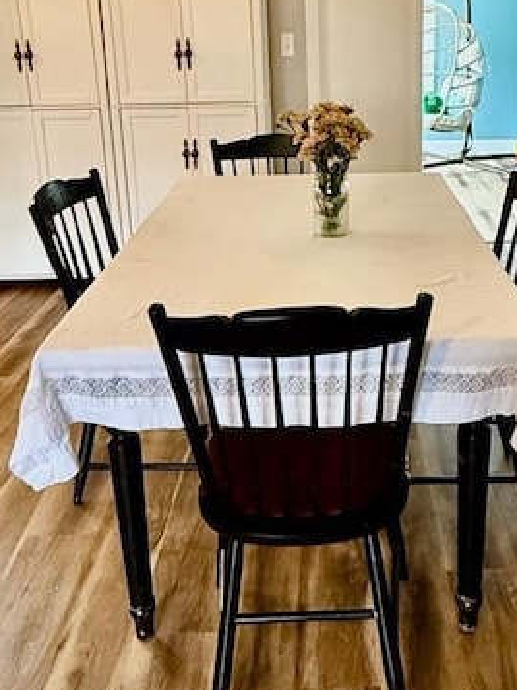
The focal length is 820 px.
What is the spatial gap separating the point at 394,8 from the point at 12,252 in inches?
94.3

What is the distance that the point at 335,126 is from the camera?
2.07 m

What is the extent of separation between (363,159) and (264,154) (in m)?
1.49

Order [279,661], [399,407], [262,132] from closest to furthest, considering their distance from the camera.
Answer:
1. [399,407]
2. [279,661]
3. [262,132]

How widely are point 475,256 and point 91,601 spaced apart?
51.1 inches

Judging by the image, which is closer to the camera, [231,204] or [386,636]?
[386,636]

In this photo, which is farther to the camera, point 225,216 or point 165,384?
point 225,216

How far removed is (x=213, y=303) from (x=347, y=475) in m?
0.49

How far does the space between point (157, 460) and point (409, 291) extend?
1.27 meters

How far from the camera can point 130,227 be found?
433cm

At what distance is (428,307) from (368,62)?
3254mm

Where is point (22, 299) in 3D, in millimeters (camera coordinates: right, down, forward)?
(-1184, -255, 4353)

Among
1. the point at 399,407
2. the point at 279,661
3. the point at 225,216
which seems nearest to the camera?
the point at 399,407

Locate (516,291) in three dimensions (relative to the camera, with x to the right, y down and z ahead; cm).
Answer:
(60, -13, 183)

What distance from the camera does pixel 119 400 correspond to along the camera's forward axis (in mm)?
1706

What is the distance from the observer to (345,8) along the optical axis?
165 inches

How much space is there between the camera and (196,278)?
6.53 ft

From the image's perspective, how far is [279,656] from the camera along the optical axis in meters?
1.96

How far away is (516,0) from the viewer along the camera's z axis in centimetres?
706

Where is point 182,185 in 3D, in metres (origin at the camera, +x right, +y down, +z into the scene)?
(-0.26, -0.58, 2.91)

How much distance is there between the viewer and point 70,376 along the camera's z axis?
1.70m

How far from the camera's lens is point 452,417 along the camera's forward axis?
65.6 inches
